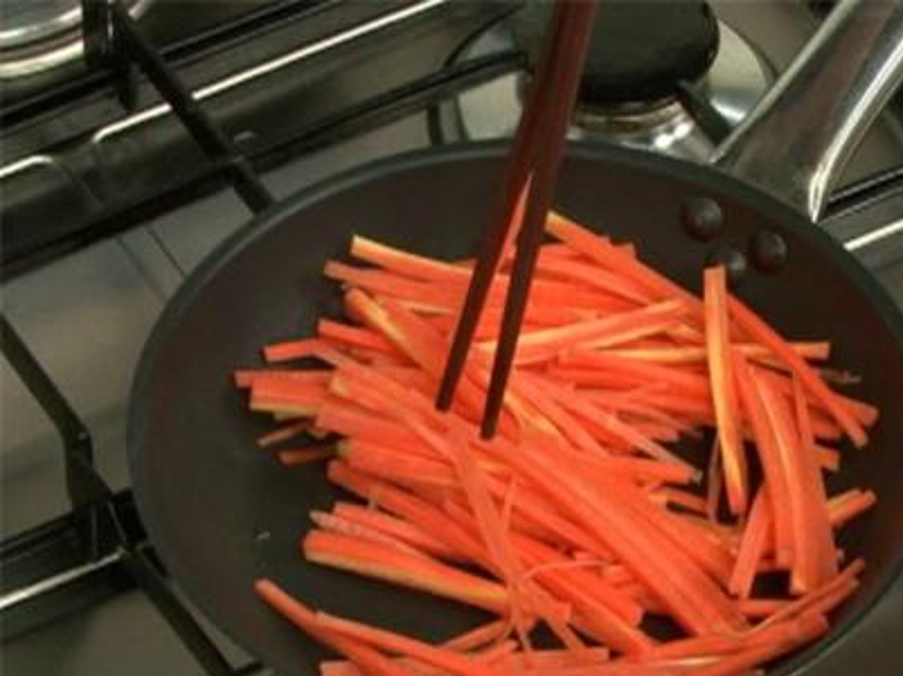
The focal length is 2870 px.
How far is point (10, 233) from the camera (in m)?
1.024
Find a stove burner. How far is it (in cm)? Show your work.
Location: (647, 89)
Opposite edges: (435, 111), (769, 79)
Span in pixels = sqrt((769 - 435)^2 + (111 - 79)^2) = 336 px
Real span ≈ 12.4 cm
Depth = focal length * real span / span in pixels = 2870 * 12.4 / 336 = 105.9 cm
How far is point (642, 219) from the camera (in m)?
0.986
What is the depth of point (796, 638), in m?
0.864
